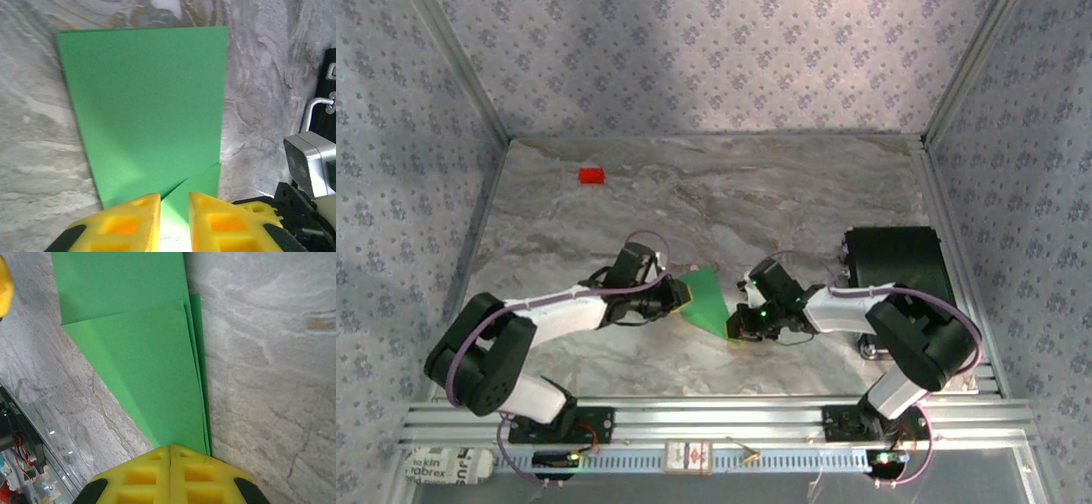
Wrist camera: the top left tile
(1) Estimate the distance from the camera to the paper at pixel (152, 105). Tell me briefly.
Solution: Looks like 117 mm.
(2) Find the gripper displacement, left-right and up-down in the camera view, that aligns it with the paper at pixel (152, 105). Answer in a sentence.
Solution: Move 12 mm to the left and 32 mm up.
